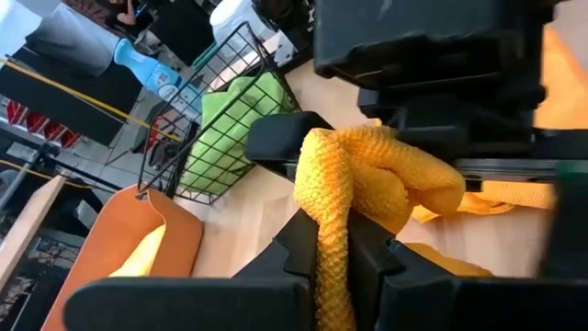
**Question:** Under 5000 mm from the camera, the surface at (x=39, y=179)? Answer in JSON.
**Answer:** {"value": true}

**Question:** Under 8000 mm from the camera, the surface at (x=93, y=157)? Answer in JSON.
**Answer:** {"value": true}

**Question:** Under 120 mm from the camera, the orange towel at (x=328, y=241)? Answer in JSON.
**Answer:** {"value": true}

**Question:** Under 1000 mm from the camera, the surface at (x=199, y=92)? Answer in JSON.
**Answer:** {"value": true}

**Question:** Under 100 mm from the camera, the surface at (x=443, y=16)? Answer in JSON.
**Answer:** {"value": true}

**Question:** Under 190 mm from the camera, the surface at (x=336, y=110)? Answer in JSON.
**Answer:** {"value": false}

